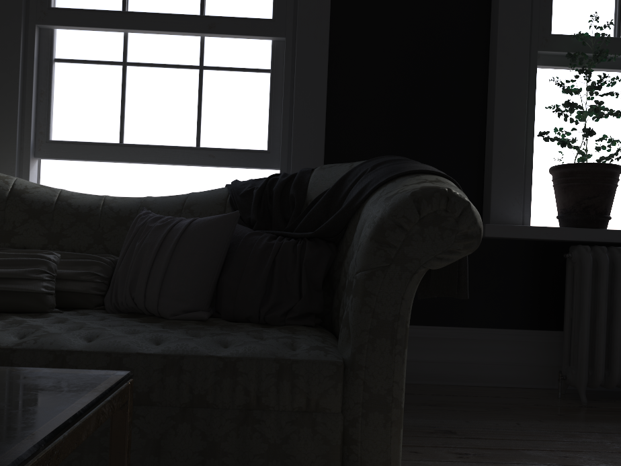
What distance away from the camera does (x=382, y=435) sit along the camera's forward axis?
1.72m

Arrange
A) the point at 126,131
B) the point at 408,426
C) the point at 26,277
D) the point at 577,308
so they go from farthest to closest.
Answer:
the point at 126,131 > the point at 577,308 > the point at 408,426 > the point at 26,277

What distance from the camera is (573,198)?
10.5 ft

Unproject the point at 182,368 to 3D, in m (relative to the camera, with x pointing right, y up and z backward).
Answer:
(-0.37, -0.39, -1.72)

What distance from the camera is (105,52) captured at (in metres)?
3.37

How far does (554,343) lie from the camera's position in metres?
3.41

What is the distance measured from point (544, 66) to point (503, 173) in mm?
685

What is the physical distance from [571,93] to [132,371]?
269cm

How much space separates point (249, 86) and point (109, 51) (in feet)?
2.65

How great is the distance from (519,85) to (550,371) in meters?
1.63

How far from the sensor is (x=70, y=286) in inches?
95.7

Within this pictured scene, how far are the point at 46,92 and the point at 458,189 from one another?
2471mm

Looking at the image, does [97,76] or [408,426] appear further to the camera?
[97,76]

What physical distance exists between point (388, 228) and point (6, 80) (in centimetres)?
253

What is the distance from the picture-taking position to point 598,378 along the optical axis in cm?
306

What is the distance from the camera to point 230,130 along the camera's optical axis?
3376 millimetres

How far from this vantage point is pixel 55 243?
2.65m

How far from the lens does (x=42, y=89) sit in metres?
3.32

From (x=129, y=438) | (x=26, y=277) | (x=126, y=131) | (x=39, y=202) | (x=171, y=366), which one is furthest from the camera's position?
(x=126, y=131)

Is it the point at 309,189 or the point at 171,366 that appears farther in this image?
the point at 309,189

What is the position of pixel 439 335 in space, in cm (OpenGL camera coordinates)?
(74, -59, -339)

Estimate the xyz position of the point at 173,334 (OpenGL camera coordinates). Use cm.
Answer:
(-44, -32, -190)

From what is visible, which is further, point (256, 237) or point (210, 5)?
point (210, 5)
